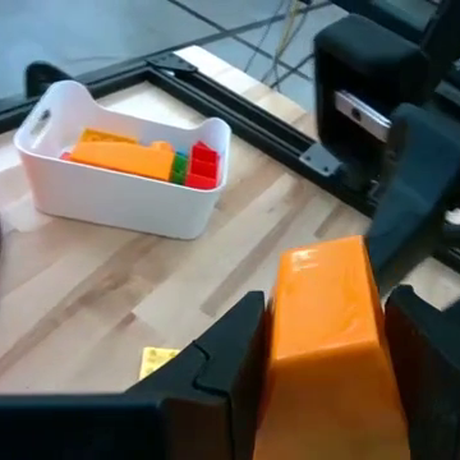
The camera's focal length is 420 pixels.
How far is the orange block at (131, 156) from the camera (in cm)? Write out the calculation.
Physical span ≈ 9.4 cm
Edges: (77, 145), (171, 165)
Span in the image = √((171 - 77)² + (165 - 145)²) = 96 px
Depth = focal length × physical span / span in the image = 420 × 9.4 / 96 = 41.1 cm
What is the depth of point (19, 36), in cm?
233.4
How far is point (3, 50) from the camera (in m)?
2.20
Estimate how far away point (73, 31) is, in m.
2.55
